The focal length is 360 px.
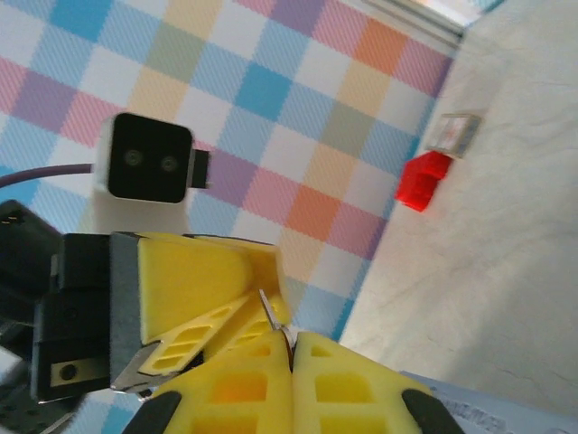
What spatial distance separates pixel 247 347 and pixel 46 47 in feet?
2.481

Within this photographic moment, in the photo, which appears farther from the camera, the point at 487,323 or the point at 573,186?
the point at 487,323

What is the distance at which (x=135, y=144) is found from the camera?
172 mm

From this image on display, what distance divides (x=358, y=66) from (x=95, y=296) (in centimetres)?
66.0

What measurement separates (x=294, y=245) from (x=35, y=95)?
0.538 meters

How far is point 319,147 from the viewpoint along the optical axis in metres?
0.680

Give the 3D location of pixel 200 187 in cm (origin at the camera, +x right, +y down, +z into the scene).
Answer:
(-4.9, -1.8, 20.3)

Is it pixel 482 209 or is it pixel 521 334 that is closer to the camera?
pixel 521 334

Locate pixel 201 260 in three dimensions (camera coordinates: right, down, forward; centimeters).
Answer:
(-2.6, 1.4, 11.3)

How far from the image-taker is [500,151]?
1.317ft

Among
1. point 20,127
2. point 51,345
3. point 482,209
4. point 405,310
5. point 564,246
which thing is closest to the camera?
point 51,345

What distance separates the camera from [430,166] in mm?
495

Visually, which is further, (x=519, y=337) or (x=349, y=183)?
(x=349, y=183)

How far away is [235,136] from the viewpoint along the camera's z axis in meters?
0.662

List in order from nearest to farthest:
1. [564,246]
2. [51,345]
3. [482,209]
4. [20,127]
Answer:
1. [51,345]
2. [564,246]
3. [482,209]
4. [20,127]

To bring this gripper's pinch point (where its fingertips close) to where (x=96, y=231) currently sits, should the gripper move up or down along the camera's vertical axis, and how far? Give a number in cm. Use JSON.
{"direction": "up", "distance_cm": 2.8}

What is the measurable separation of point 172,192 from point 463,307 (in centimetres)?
31.9

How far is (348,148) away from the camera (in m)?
0.687

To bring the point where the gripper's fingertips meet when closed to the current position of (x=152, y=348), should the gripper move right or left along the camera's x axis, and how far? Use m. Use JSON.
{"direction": "left", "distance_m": 0.043}

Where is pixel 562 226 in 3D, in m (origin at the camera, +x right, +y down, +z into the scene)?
(0.229, 0.007, 0.290)

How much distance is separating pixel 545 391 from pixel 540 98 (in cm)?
29.1

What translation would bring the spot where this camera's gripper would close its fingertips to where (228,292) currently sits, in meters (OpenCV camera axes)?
(-0.019, -0.012, 0.017)

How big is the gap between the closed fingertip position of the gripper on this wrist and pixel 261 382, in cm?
2.3

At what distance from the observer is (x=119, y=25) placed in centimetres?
63.1

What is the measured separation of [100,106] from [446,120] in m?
0.584

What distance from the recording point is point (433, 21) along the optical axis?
664 mm

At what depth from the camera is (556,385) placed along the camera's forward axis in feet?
0.809
